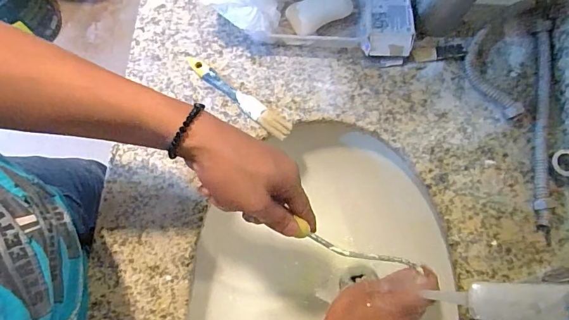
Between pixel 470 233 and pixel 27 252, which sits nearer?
pixel 27 252

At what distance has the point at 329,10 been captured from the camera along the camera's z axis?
54.2 centimetres

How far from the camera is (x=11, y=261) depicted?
0.294m

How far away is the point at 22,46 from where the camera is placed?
0.985 ft

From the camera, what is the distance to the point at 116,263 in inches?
18.82

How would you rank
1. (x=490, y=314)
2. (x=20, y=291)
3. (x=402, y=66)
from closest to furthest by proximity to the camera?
(x=20, y=291), (x=490, y=314), (x=402, y=66)

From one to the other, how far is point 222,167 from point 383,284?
25.6 centimetres

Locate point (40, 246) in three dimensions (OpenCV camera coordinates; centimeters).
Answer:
(-19.8, 7.1, 31.8)

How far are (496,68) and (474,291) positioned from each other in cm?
32.5

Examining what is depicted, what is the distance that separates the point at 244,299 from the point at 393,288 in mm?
224

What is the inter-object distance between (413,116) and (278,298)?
0.325 meters

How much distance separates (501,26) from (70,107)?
0.559 metres

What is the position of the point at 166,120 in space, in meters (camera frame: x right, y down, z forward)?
(-0.094, -0.031, 0.311)

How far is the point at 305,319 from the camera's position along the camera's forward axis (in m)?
0.571

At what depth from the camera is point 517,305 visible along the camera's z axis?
1.174 ft

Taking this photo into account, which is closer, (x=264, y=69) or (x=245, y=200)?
(x=245, y=200)

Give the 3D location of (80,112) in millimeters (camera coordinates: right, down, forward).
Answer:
(-162, -37, 311)

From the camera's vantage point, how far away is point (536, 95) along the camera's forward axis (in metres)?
0.534

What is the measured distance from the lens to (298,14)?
0.540m

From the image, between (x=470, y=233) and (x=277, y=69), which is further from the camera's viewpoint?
(x=277, y=69)

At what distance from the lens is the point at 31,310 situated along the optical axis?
29.1 centimetres

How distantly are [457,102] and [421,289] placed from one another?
0.839 feet

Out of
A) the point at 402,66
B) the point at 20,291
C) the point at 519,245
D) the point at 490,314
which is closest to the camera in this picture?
the point at 20,291
